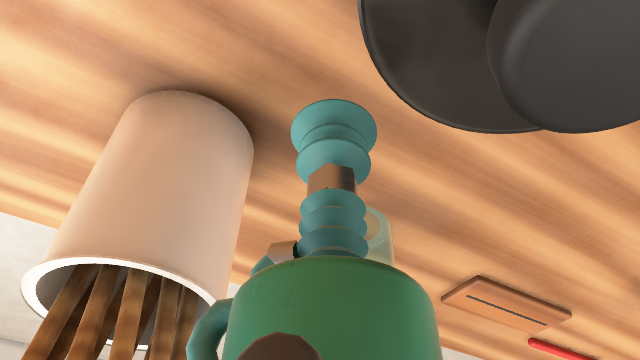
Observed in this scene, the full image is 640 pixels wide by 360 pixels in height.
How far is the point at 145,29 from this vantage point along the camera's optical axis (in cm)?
22.8

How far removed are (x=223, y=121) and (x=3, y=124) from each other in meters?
0.151

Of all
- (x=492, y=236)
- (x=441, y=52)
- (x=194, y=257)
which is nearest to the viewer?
(x=441, y=52)

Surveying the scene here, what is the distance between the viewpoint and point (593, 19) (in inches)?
3.32

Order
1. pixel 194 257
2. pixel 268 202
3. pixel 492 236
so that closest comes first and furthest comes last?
pixel 194 257, pixel 268 202, pixel 492 236

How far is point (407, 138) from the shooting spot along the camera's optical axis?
0.909 feet

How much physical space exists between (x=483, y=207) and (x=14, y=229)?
1.848 metres

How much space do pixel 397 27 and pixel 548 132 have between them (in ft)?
0.619

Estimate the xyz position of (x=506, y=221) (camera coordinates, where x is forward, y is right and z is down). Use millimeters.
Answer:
(335, 146, 32)

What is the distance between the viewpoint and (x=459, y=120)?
15.1cm

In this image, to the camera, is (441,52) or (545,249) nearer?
(441,52)

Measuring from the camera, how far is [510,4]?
0.090 m

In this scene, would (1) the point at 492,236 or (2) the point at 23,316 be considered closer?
(1) the point at 492,236

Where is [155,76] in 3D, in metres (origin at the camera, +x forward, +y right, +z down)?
(0.249, -0.095, -0.060)

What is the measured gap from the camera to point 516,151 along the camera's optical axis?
283 mm

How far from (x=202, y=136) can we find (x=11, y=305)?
7.993ft

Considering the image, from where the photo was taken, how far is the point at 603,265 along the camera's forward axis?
375mm

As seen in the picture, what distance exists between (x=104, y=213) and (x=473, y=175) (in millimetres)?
231

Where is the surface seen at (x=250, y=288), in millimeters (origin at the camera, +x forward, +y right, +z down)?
(74, -12, 19)

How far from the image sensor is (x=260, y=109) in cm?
26.4

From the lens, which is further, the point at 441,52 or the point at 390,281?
the point at 441,52

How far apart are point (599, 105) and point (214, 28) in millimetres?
186

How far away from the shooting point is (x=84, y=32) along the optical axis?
0.755 ft
